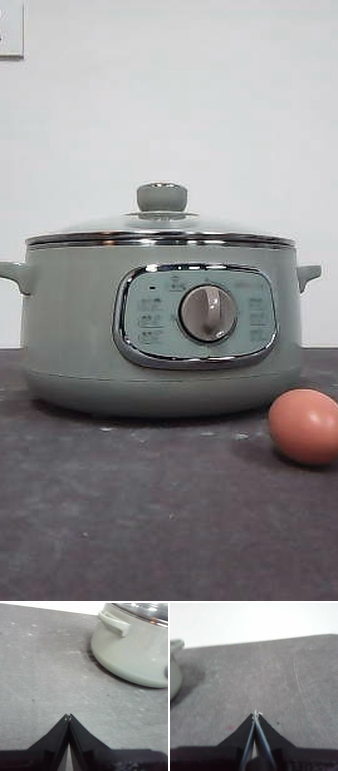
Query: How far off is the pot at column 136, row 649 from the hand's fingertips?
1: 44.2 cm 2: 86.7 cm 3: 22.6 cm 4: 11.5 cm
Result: 3
